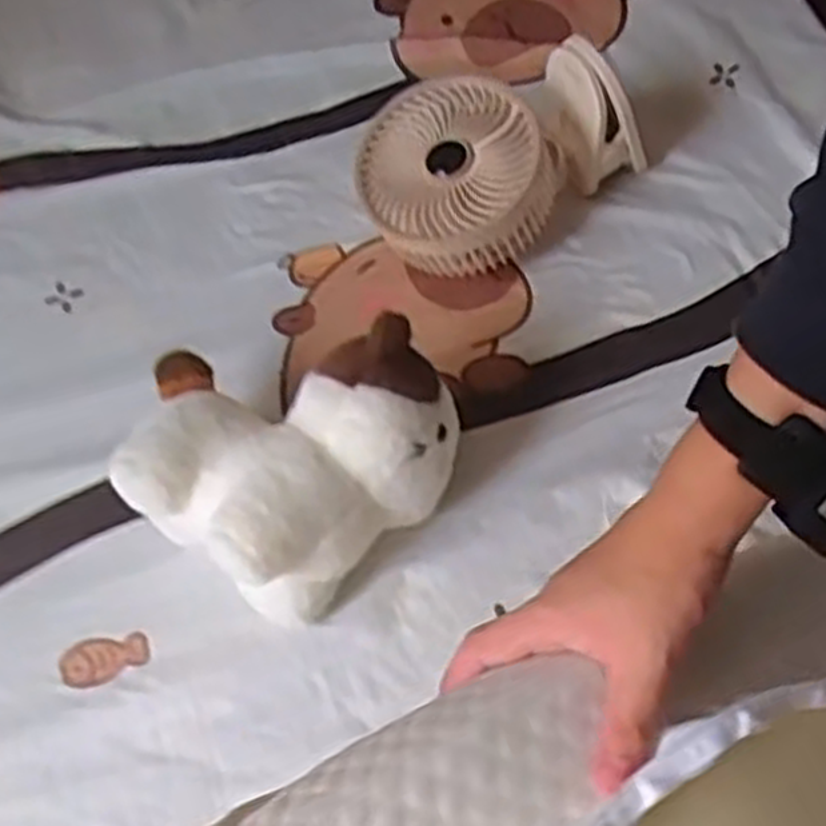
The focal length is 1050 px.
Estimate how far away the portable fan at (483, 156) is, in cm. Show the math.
Opposite edges: (371, 219), (626, 92)
Physical span ≈ 22.8 cm
Span in pixels = sqrt((626 - 371)^2 + (219 - 92)^2) = 285 px
Depth = focal length * physical span / span in pixels = 1050 * 22.8 / 285 = 84.0 cm
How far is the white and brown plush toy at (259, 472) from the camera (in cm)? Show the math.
Opposite edges: (169, 540), (405, 318)
Physical span ≈ 21.9 cm
Span in pixels = sqrt((405 - 169)^2 + (540 - 318)^2) = 324 px
Depth = focal length * physical span / span in pixels = 1050 * 21.9 / 324 = 71.0 cm
